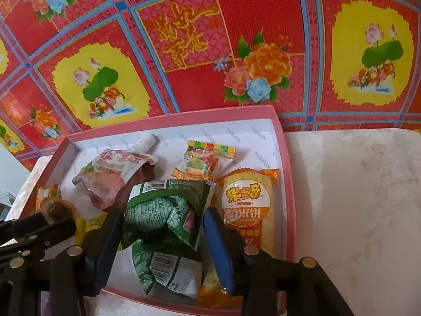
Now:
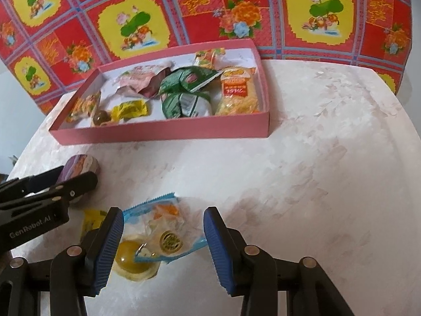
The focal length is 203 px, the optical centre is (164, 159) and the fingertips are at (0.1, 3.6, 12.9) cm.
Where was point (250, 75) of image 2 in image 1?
[269, 195]
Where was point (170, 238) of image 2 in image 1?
out of view
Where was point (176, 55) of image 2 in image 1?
[162, 127]
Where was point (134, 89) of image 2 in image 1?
[98, 203]
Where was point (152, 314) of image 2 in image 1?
out of view
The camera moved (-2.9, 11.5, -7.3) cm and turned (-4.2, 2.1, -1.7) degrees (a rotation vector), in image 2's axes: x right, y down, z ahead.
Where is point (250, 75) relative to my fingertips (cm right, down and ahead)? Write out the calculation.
In image 1: (269, 195)
Lens distortion: too large to triangulate
Depth by eye ≈ 20.1 cm
Right of the camera ≈ 9.7 cm
Down from the camera ≈ -9.5 cm
Offset = (right, down, depth) - fingertips = (9.7, -9.5, 20.1) - (0.1, 3.6, 12.9) = (9.6, -13.1, 7.2) cm
If I closed now, would that point be between the fingertips? no
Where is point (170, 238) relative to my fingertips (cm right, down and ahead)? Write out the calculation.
In image 1: out of view, so can't triangulate
Depth by eye ≈ 12.3 cm
Right of the camera ≈ 0.4 cm
Down from the camera ≈ 5.1 cm
Offset = (right, down, depth) - fingertips = (0.4, 5.1, 12.3) - (0.1, 3.6, 12.9) = (0.3, 1.5, -0.6) cm
If I closed now, would that point be between the fingertips? maybe
